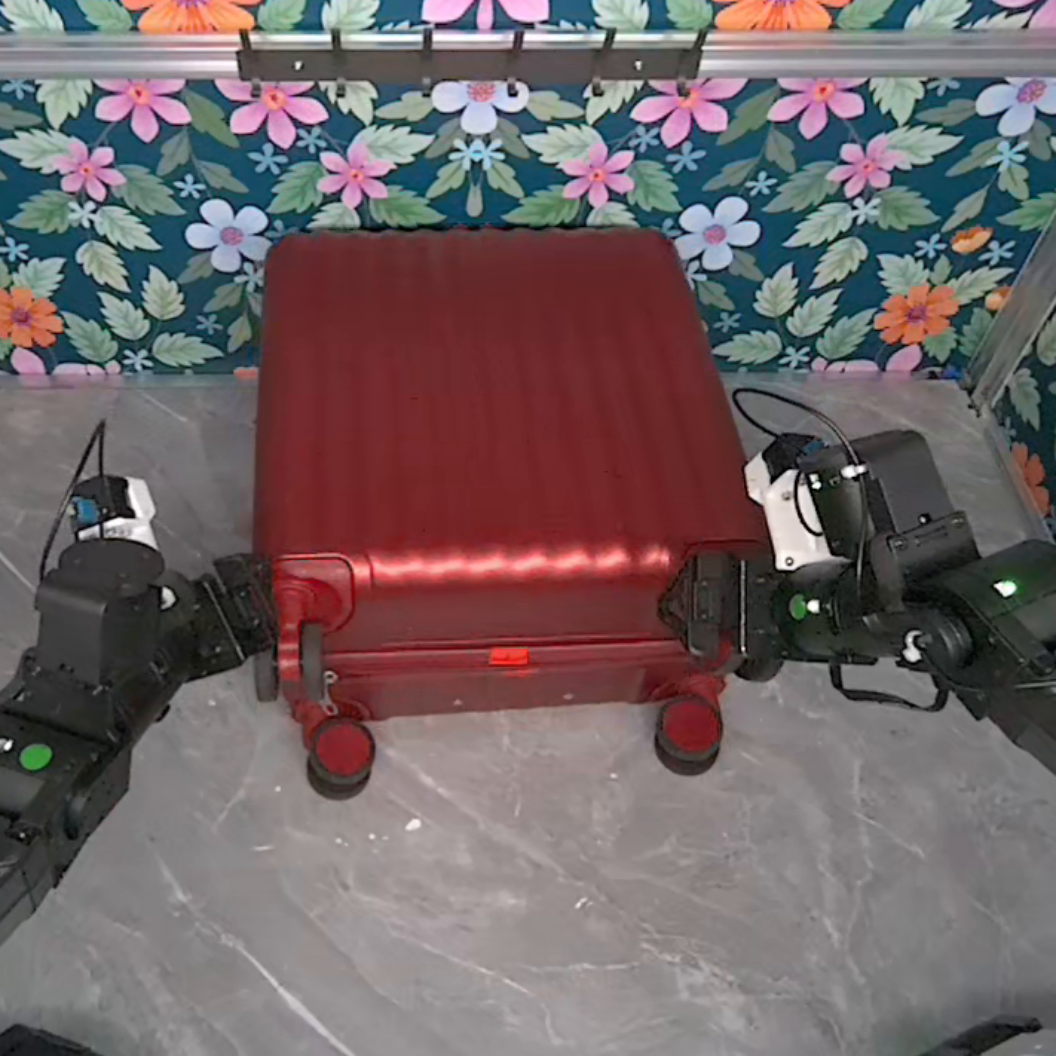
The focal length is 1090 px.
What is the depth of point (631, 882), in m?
0.88
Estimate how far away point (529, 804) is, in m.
0.92
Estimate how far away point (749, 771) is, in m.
0.94
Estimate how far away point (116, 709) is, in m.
0.60
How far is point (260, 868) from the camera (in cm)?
88.8
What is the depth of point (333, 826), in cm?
90.3
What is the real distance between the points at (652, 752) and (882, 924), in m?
0.22
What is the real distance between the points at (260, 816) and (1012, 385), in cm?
94.6
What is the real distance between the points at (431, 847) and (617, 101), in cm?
68.3
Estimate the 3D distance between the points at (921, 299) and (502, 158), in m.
0.50
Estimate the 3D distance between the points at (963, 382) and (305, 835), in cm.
89.1
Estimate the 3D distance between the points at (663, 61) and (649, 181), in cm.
15.3
